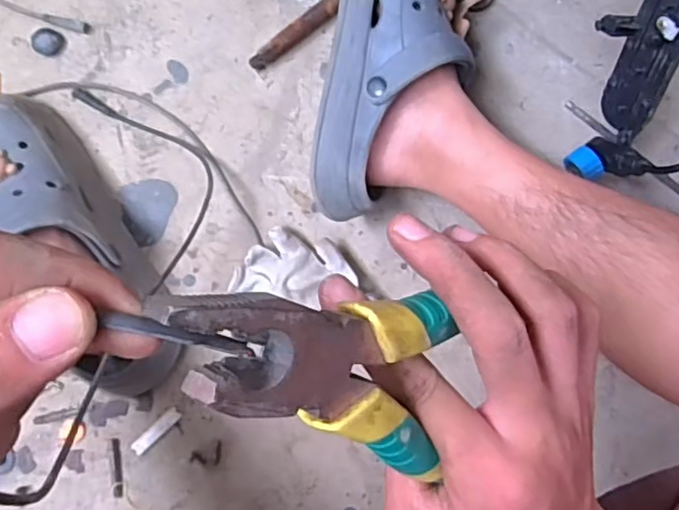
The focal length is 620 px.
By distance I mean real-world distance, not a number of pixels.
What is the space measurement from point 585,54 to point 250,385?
0.530 metres

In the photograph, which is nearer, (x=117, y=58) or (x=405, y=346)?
(x=405, y=346)

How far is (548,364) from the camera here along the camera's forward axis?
215mm

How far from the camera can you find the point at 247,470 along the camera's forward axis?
56.1cm

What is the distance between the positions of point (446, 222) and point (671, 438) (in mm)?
284

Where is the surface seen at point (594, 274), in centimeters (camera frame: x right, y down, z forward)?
(16.6, 1.3, 38.8)

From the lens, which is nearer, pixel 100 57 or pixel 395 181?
pixel 395 181

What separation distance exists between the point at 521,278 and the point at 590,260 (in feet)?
0.668

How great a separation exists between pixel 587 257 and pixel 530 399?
0.714 feet

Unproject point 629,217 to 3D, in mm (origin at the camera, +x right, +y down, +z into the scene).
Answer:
(189, -24, 385)

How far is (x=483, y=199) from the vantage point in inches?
17.98

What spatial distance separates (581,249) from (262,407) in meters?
0.297

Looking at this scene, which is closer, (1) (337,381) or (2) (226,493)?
(1) (337,381)

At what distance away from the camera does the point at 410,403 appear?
20.7 centimetres

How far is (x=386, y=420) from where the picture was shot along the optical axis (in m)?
0.191

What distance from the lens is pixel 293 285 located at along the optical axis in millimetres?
543

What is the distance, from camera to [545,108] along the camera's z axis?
0.558 m

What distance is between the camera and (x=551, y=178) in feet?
1.390

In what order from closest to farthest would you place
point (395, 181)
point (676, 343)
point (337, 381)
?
point (337, 381), point (676, 343), point (395, 181)

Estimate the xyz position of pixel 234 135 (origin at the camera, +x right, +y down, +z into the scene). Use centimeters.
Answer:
(-9.4, -10.9, 58.0)

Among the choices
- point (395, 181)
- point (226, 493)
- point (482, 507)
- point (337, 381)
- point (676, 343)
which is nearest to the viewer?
point (337, 381)

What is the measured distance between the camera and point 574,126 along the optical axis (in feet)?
1.814

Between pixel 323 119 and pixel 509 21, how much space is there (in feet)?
0.733
